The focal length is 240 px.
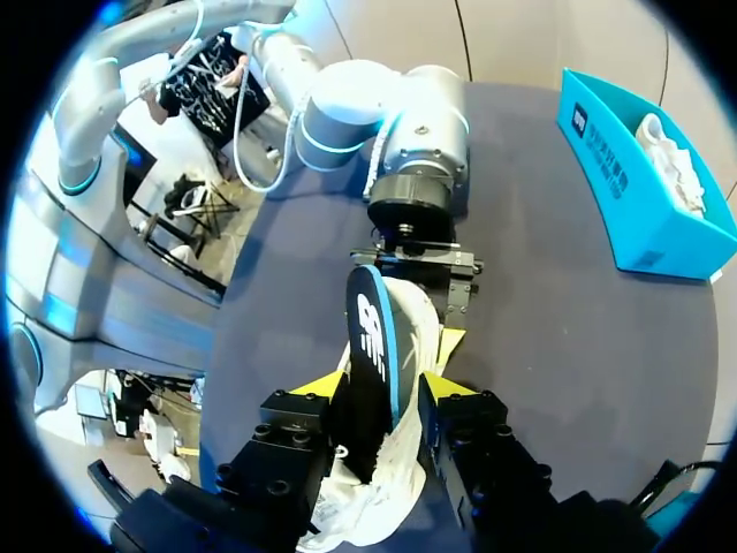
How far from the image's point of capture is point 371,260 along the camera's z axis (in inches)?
9.62

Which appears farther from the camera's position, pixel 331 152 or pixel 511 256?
pixel 331 152

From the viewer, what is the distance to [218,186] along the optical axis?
229.5 cm

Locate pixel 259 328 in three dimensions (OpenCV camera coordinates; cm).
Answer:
(-19.3, 7.0, 33.5)

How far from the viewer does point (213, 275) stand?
5.400 ft

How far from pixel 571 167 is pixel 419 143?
0.30m

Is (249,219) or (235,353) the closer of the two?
(235,353)

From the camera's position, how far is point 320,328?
30.6 centimetres

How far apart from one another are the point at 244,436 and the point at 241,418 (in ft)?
0.09

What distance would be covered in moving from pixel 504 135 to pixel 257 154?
52.84 inches

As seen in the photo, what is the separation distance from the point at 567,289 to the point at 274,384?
0.40 meters

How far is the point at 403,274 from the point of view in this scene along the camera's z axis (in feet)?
0.85

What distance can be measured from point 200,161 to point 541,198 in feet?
10.48

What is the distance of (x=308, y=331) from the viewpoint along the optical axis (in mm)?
309

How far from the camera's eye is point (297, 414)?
0.241 ft

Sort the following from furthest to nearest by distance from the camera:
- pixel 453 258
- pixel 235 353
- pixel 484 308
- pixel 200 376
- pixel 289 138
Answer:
pixel 200 376 > pixel 235 353 > pixel 289 138 > pixel 484 308 > pixel 453 258

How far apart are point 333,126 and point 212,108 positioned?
1.19 m

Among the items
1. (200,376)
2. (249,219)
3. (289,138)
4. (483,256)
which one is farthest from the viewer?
(249,219)

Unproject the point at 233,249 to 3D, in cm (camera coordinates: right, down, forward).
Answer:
(-123.5, -27.8, 168.6)

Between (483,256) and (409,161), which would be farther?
(483,256)

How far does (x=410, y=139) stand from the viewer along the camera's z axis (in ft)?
0.72

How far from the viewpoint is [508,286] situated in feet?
0.85

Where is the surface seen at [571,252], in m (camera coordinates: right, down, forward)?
(0.244, -0.040, 0.246)
